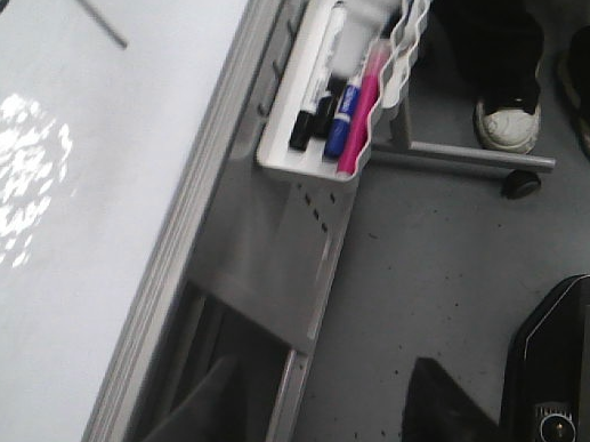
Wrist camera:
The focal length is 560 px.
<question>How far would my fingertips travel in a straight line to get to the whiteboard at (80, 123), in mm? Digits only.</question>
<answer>204</answer>
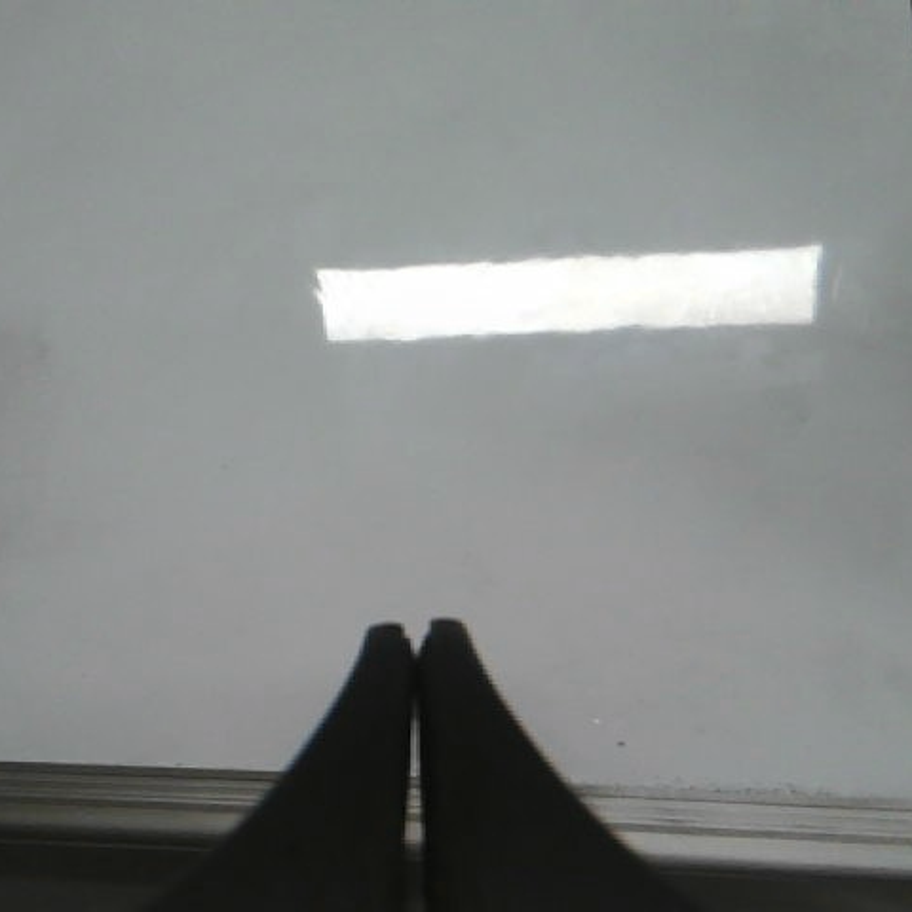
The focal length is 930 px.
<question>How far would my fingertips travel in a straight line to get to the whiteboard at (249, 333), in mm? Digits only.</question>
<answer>222</answer>
